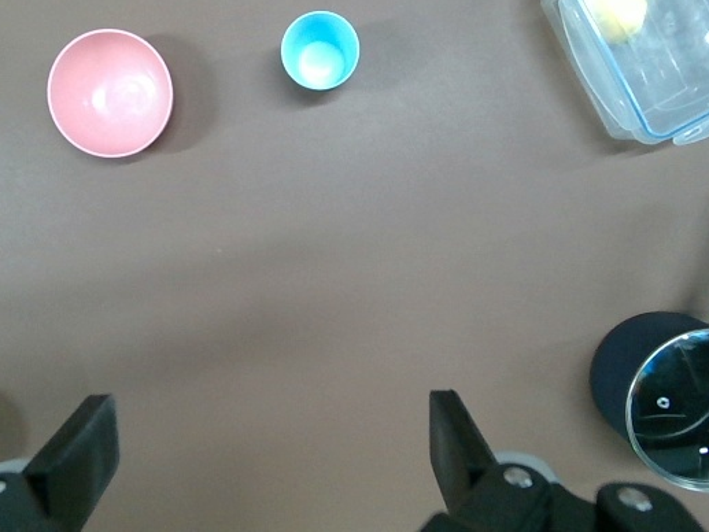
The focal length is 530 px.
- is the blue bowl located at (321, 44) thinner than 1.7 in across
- nope
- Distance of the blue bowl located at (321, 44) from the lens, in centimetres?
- 58.8 cm
